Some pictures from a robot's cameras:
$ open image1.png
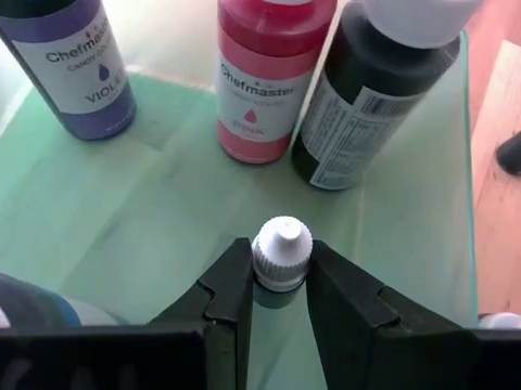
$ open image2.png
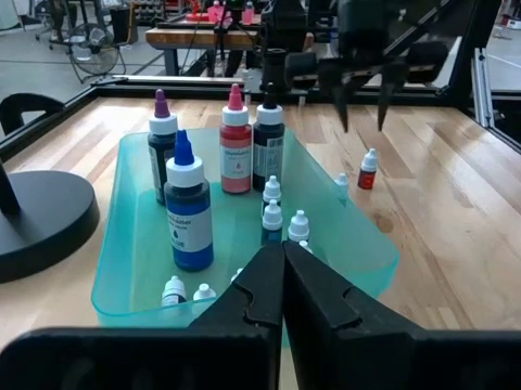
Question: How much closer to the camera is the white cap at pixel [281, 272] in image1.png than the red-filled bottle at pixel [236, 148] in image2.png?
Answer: 28.0 centimetres.

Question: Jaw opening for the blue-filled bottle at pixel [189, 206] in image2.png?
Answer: Approximately 3.3 centimetres.

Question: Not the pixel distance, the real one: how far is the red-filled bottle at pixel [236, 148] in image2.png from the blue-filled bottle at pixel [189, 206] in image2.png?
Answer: Approximately 13.3 centimetres.

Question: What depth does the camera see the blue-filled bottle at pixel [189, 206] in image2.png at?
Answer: Approximately 25.7 centimetres.

